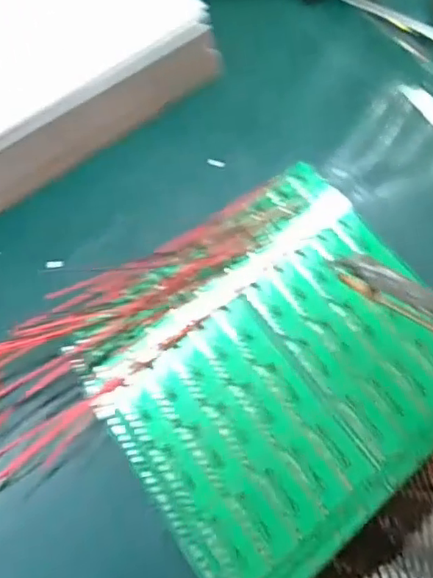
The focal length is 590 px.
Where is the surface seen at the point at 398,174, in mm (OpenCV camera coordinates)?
(148, -93, 460)

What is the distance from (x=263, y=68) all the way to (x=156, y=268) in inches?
8.04

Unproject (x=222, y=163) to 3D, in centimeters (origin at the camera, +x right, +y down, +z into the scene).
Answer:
(0.5, -10.5, 47.6)

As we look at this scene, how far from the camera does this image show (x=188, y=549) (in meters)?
0.371

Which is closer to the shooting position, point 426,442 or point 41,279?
point 426,442

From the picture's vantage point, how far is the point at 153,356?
40.2 cm

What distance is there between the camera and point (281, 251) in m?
0.415

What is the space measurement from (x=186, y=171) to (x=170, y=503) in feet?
0.783

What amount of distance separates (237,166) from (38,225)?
16.2cm

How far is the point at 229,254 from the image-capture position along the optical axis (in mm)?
417

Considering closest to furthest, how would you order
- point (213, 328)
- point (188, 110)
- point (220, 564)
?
point (220, 564) < point (213, 328) < point (188, 110)

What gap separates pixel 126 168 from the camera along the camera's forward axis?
0.470m

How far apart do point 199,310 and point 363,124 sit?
214mm

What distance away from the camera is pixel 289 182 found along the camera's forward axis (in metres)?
0.438

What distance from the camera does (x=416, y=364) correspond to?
1.277ft

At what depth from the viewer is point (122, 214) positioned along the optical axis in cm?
45.9

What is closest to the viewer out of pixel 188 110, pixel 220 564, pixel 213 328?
pixel 220 564

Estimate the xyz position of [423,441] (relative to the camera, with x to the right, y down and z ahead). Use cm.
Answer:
(12.9, 9.2, 38.0)

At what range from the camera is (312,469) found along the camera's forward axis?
375 millimetres

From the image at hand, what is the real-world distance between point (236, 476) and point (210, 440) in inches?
1.00

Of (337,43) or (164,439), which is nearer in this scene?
(164,439)

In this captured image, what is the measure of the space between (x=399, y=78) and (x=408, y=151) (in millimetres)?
72

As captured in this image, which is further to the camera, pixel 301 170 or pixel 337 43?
pixel 337 43
